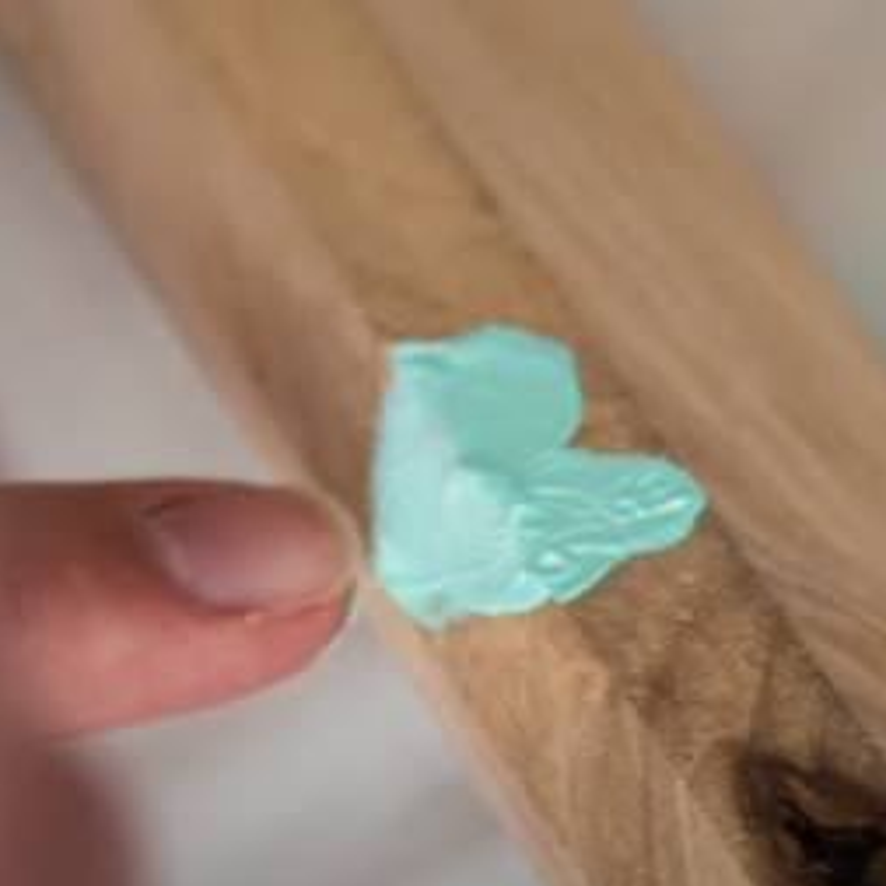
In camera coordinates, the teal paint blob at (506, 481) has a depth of 6 inches.
